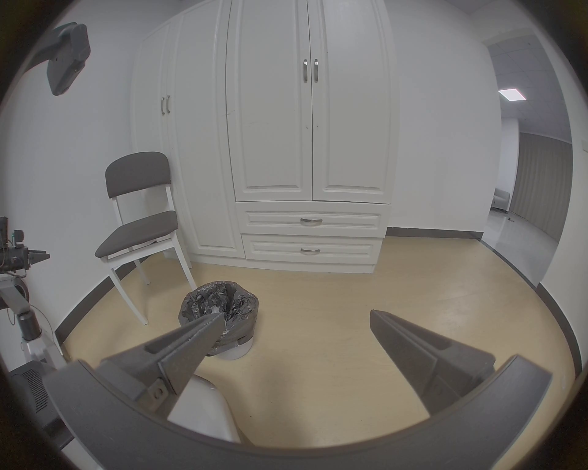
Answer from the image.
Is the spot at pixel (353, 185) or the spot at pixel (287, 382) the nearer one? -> the spot at pixel (287, 382)
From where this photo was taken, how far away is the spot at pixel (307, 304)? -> about 74.9 cm
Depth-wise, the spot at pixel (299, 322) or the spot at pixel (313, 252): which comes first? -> the spot at pixel (299, 322)
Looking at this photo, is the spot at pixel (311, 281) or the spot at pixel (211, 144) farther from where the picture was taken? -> the spot at pixel (311, 281)
